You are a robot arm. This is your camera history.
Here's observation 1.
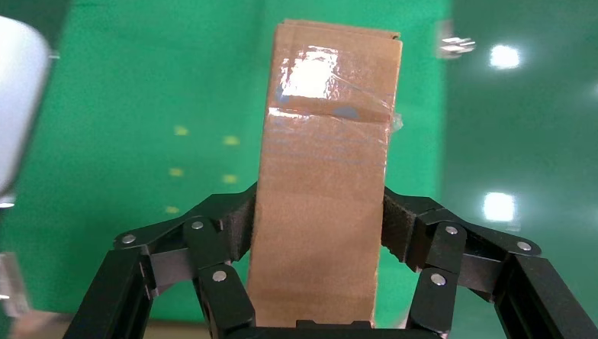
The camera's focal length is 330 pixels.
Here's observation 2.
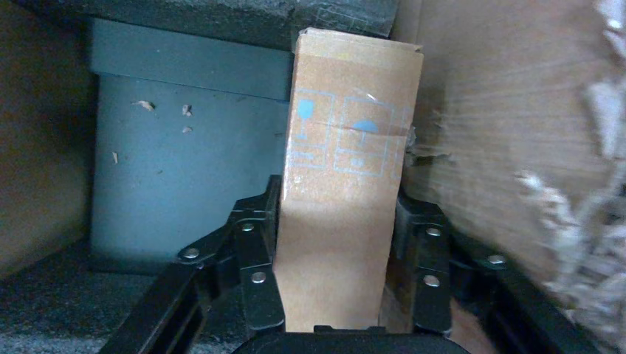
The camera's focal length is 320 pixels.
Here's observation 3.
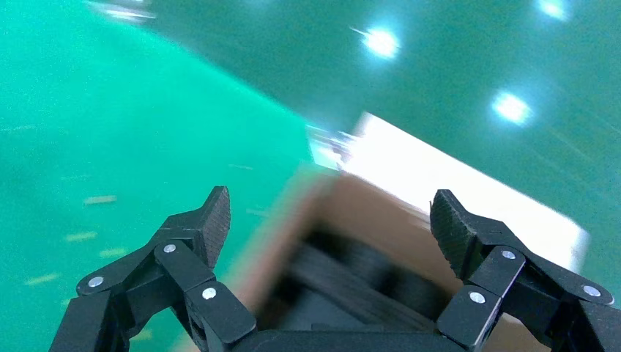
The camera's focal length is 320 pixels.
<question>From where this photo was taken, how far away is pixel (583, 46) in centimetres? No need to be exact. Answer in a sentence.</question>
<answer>The range from the camera to pixel (583, 46) is 57 centimeters.</answer>
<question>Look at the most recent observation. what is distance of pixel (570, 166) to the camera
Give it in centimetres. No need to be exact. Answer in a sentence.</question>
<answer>From where the picture was taken, pixel (570, 166) is about 50 centimeters away.</answer>
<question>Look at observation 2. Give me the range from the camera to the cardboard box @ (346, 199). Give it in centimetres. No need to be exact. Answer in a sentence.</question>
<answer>Seen from the camera, the cardboard box @ (346, 199) lies at a depth of 13 centimeters.</answer>
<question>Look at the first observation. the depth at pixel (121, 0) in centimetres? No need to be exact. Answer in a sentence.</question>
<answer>Looking through the camera, pixel (121, 0) is about 52 centimeters away.</answer>
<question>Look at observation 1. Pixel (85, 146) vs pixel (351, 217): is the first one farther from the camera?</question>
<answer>yes</answer>
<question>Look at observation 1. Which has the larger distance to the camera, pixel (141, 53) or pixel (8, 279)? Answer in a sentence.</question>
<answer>Depth comparison of pixel (141, 53) and pixel (8, 279): the farther is pixel (141, 53).</answer>
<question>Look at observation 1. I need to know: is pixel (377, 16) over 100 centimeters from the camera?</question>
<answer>no</answer>
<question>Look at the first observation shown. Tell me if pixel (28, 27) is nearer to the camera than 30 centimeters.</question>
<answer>no</answer>
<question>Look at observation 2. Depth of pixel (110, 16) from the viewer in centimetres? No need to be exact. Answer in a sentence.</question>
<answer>From where the picture was taken, pixel (110, 16) is about 25 centimeters away.</answer>
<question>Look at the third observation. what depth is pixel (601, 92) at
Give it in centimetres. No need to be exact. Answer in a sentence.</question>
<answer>Pixel (601, 92) appears at a camera distance of 54 centimeters.</answer>
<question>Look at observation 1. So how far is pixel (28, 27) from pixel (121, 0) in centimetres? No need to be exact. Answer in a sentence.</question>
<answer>Pixel (121, 0) lies at a distance from pixel (28, 27) of about 14 centimeters.</answer>
